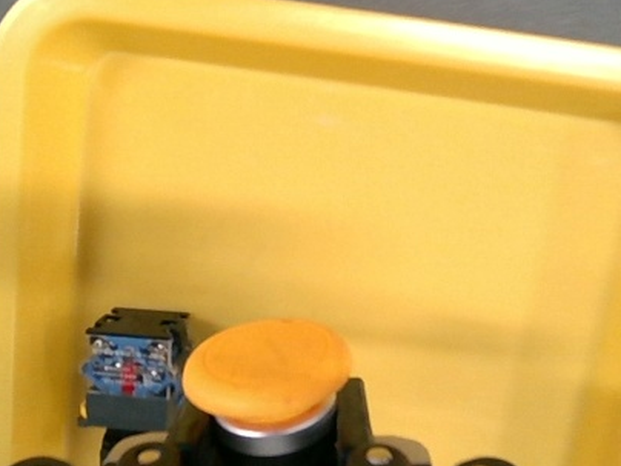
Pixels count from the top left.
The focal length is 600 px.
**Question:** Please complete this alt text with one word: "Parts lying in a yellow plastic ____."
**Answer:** tray

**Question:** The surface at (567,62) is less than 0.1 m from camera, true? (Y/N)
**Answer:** N

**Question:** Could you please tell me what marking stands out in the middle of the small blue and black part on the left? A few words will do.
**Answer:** a small red mark

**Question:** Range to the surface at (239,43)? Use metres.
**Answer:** 0.206

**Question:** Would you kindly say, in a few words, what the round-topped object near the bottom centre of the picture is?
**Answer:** an orange push button

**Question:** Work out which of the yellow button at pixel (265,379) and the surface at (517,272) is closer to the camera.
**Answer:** yellow button at pixel (265,379)

